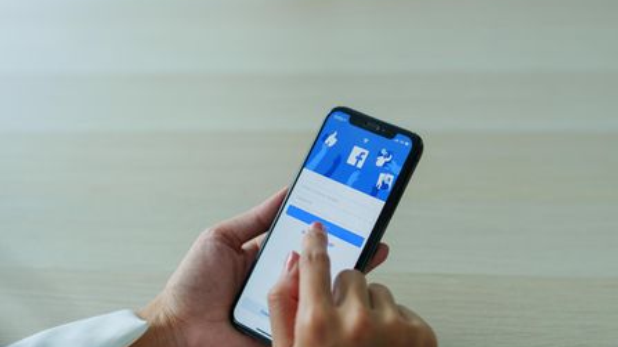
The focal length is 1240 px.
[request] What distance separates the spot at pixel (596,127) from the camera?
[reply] 79.6 cm
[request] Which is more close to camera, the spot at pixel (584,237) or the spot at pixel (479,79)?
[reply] The spot at pixel (584,237)
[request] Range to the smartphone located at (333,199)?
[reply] 68.2 cm
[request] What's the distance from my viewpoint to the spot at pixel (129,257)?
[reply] 73.0 cm
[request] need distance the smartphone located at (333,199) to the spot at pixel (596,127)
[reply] 20.7 cm
